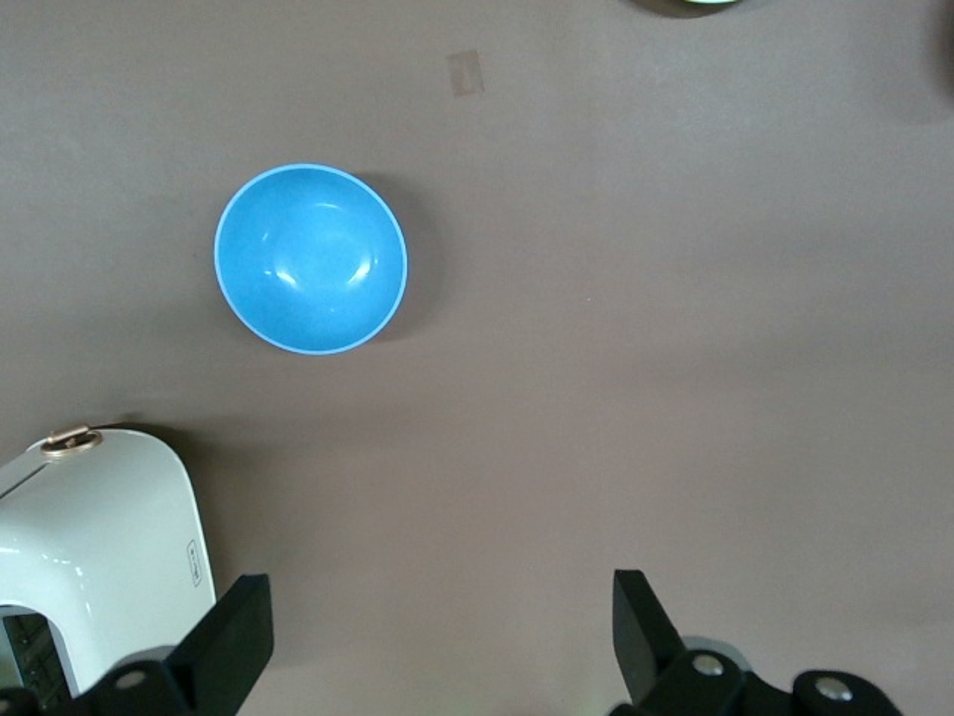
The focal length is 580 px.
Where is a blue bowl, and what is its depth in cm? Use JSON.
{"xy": [309, 245], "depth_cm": 44.8}
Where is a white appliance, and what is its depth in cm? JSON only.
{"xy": [105, 555], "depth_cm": 37.5}
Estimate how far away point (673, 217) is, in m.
0.47
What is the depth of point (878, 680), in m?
0.64
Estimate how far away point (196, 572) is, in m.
0.48
